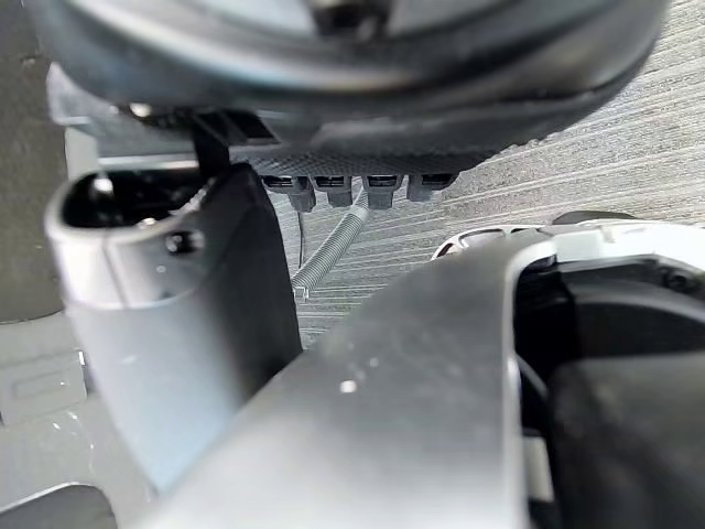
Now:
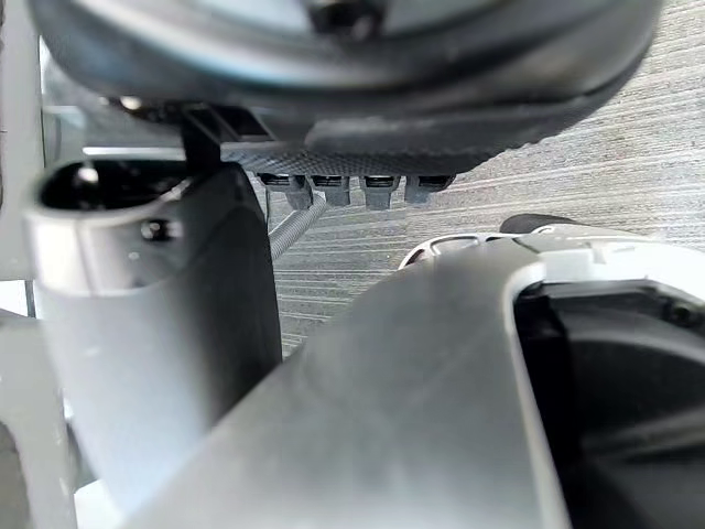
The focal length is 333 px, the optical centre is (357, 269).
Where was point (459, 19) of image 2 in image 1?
on the gripper
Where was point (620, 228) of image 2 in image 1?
[684, 221]
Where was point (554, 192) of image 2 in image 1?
[607, 188]
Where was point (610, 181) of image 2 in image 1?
[668, 172]
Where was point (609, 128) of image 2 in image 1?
[661, 116]
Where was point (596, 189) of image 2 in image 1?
[653, 181]
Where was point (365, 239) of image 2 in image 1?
[404, 251]
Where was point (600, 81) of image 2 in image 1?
on the gripper
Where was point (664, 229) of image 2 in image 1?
out of view
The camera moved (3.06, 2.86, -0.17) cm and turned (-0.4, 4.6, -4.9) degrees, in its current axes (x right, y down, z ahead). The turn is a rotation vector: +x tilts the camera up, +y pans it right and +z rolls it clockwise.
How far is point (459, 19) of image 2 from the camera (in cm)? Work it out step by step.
Match in image 1: it moves with the camera, so can't triangulate
Depth by eye ~ 4.1 cm
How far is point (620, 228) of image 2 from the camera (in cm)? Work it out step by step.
Match in image 1: (684, 221)
Lens distortion: small
Without the rotation = (684, 221) rotated by (0.4, -4.6, 4.9) degrees = (638, 247)
Shift in y = 247 - 228 = 19 px
Pixels from centre = 247 - 269 = -22 px
Depth = (focal length * move down - pixels from centre * move ahead) / shift = (333 * 2.86 - (-22) * (-0.17)) / 19 = (952.38 - 3.74) / 19 = 948.64 / 19 = 49.9 cm
